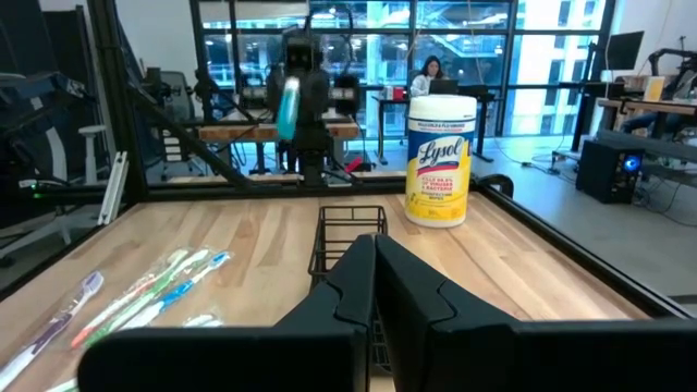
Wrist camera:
Measured from the camera, the closer of the spot at pixel x=679, y=258 and the spot at pixel x=523, y=169 is the spot at pixel x=679, y=258.
From where the picture was taken, the spot at pixel x=38, y=371 is about 0.32 m away.
As far as I can tell, the spot at pixel x=640, y=225 is 2.46 m from the camera.
The depth of the spot at pixel x=391, y=71 is 4.42 m.
distance from the spot at pixel x=391, y=71 to the spot at pixel x=576, y=210 is roughly 2.66 m
The direct distance between the spot at pixel x=523, y=169 and the spot at pixel x=501, y=135 works out to 1.16 m.
From the viewpoint of this photo, the spot at pixel x=501, y=135 is 4.77 m away.
